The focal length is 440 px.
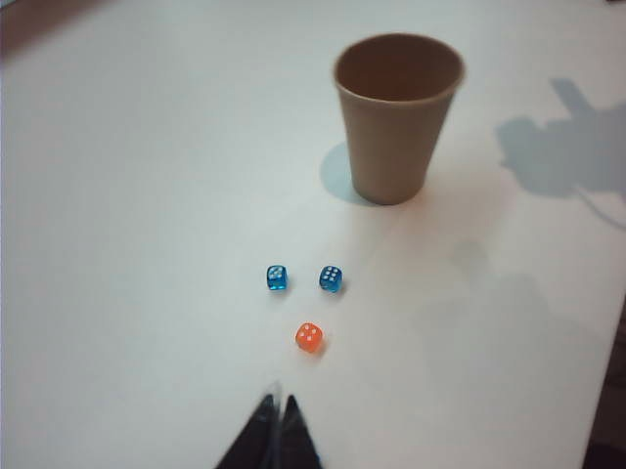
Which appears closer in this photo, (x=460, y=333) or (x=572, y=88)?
(x=460, y=333)

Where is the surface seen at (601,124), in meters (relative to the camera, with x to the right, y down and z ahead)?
(0.223, -0.089, 0.356)

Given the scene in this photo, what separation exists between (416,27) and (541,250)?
11.42 inches

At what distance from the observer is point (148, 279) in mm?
294

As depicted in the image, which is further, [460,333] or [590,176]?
[590,176]

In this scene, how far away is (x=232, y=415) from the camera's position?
237 millimetres

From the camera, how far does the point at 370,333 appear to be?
26.0cm

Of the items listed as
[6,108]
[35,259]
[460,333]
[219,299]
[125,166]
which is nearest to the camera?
[460,333]

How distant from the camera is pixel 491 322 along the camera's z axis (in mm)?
259

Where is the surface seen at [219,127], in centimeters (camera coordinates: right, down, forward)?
(-8.8, -9.4, 38.4)

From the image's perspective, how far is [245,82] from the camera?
0.42m

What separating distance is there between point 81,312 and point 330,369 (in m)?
0.16

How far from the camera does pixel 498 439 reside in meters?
0.22

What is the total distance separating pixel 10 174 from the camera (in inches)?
14.32

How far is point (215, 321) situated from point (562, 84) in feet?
1.16

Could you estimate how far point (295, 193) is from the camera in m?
0.33

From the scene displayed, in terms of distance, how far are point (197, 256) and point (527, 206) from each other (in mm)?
231

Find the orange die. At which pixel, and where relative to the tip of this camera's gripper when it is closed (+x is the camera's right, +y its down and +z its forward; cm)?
(310, 338), offset (0.3, 2.0, 15.3)
